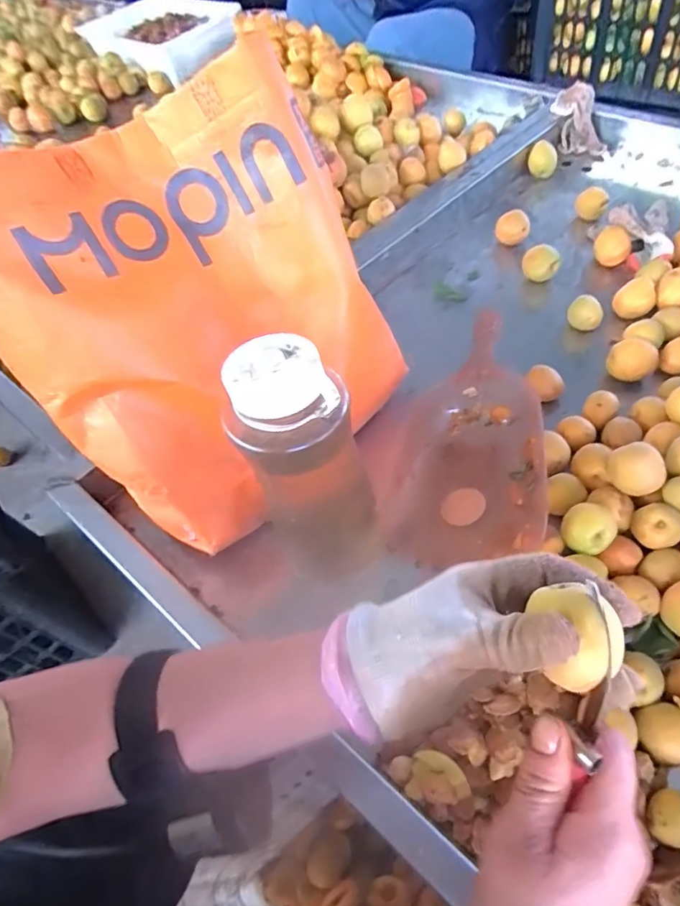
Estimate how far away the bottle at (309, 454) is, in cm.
43.2
